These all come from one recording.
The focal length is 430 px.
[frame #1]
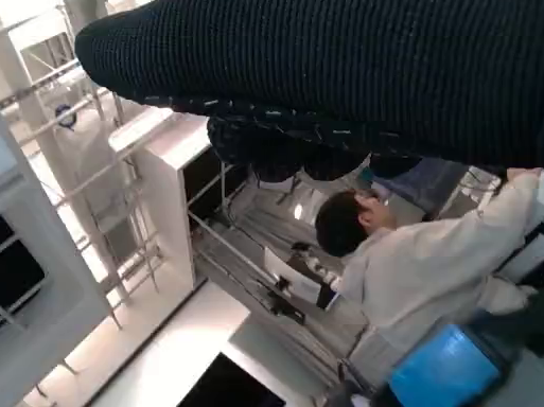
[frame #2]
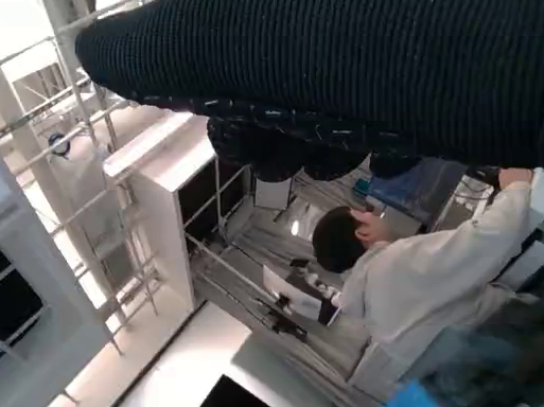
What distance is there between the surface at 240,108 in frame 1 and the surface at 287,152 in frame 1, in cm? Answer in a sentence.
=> The distance separating the surface at 240,108 in frame 1 and the surface at 287,152 in frame 1 is roughly 3.4 centimeters.
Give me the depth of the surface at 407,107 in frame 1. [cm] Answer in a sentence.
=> The distance from the camera to the surface at 407,107 in frame 1 comes out to 6.1 centimeters.
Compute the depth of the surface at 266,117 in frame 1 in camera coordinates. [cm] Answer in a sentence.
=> The surface at 266,117 in frame 1 is at a depth of 7.3 centimeters.
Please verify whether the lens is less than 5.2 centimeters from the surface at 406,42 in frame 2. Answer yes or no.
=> no
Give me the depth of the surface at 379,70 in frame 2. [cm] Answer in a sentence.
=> Looking through the camera, the surface at 379,70 in frame 2 is about 6.8 centimeters away.
